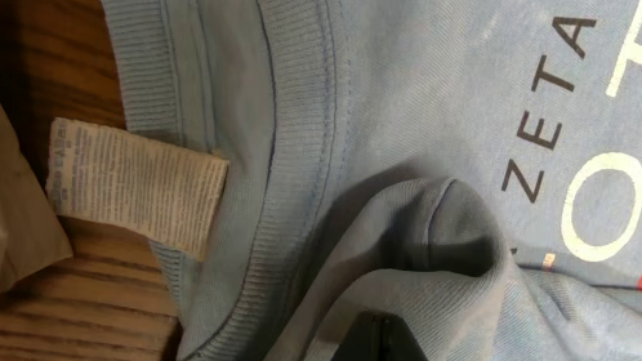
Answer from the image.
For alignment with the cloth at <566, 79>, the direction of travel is right.
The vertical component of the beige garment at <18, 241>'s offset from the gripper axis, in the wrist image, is 1.5 cm up.
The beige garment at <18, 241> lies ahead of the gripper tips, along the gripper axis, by 1.4 cm.
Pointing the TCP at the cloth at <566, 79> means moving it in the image up.
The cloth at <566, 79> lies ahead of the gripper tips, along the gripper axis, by 6.4 cm.
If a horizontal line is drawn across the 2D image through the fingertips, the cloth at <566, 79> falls above it.
